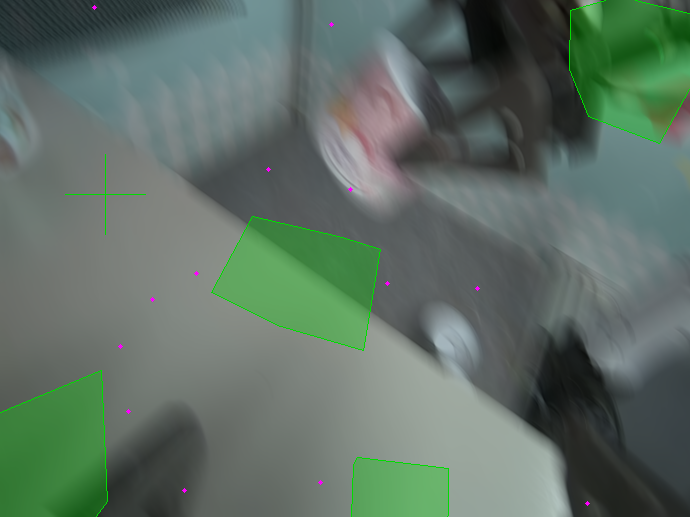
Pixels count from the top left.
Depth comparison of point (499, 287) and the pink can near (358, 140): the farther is point (499, 287).
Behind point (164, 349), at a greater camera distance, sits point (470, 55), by 50 millimeters.
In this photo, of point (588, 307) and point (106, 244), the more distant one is point (588, 307).
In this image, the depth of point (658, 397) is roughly 602 millimeters.
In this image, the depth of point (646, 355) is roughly 409 millimeters.
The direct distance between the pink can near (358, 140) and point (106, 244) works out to 148 millimeters.
